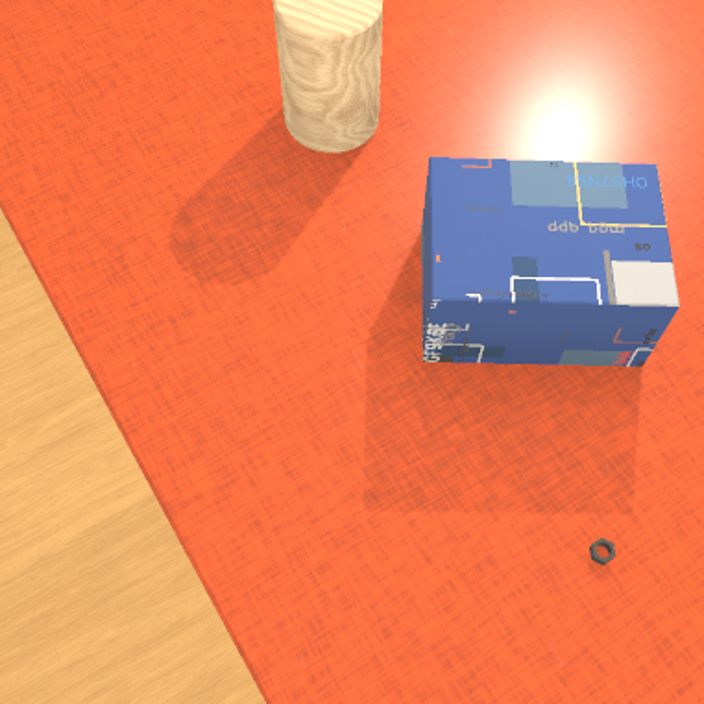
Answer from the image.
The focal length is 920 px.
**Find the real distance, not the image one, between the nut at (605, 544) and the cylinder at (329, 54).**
25.5 centimetres

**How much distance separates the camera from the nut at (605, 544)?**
38.9 centimetres

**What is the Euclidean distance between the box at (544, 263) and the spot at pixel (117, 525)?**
102.8 centimetres

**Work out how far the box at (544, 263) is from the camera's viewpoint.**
39.0 centimetres

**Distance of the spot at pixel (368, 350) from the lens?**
43.7 centimetres

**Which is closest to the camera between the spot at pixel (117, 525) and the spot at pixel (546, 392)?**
the spot at pixel (546, 392)

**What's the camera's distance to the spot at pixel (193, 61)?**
52.2 centimetres

